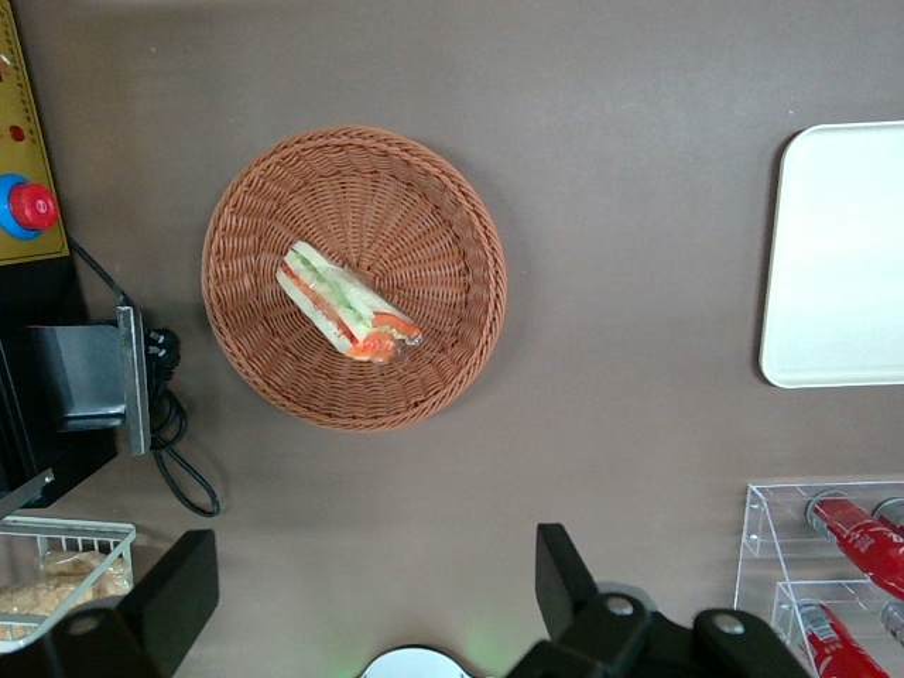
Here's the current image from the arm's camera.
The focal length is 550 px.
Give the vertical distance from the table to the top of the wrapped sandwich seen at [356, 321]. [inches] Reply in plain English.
It reaches 4.9 in.

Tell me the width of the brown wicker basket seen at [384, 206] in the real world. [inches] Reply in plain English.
11.4 in, roughly.

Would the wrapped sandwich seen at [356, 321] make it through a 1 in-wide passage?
No

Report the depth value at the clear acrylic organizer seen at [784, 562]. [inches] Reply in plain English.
Its depth is about 25.7 in.

